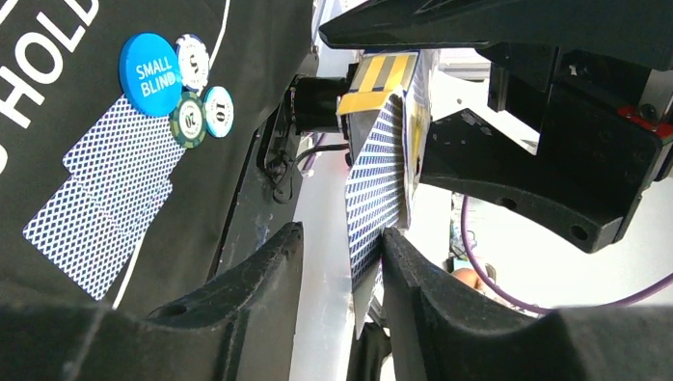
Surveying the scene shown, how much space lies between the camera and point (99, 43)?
0.22 m

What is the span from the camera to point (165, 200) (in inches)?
11.07

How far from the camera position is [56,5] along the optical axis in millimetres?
196

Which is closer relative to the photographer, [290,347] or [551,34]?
[290,347]

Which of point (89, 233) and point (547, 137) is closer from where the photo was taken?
point (547, 137)

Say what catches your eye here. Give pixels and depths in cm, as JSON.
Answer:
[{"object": "protruding card", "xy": [376, 187], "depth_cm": 13.1}]

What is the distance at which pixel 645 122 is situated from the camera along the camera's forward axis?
0.15m

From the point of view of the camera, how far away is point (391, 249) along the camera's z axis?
11.4 centimetres

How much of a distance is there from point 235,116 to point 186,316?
30.9cm

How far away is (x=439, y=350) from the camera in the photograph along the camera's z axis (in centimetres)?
5.1

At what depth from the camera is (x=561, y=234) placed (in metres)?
0.18

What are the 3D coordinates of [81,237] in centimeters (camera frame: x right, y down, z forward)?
(-13.3, 2.4, 21.9)

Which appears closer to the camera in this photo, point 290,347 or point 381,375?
point 290,347

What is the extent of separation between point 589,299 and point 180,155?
8.707 feet

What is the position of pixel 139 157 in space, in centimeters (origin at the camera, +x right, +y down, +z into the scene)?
(-12.0, -2.0, 25.5)

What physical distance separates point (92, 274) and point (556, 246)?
8.846ft

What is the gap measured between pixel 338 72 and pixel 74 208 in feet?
1.59

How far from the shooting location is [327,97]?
44.5 cm
